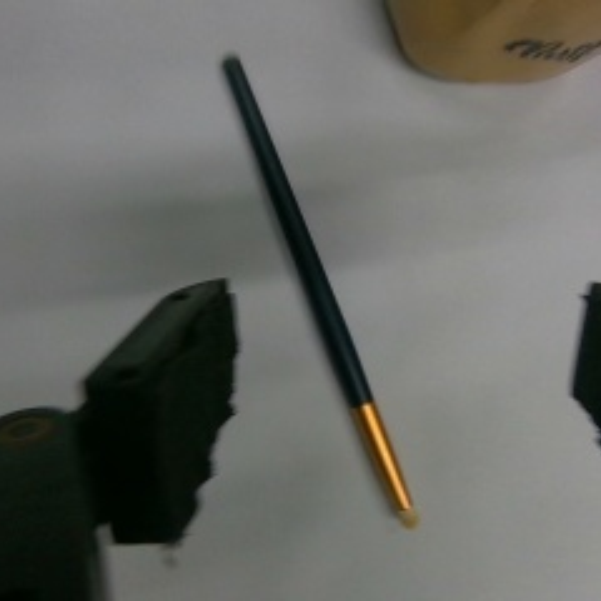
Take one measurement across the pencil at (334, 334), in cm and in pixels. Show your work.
True size ≈ 15.3 cm
Endpoints: (227, 58), (409, 527)
Size in the image = sqrt((409 - 227)^2 + (527 - 58)^2) = 503 px
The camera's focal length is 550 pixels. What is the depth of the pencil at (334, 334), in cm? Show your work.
Depth = focal length * true size / size in the image = 550 * 15.3 / 503 = 16.7 cm
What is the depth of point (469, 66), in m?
0.164
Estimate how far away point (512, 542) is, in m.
0.188
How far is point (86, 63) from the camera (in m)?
0.146
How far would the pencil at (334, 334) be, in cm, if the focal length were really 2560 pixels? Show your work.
Depth = focal length * true size / size in the image = 2560 * 15.3 / 503 = 77.9 cm
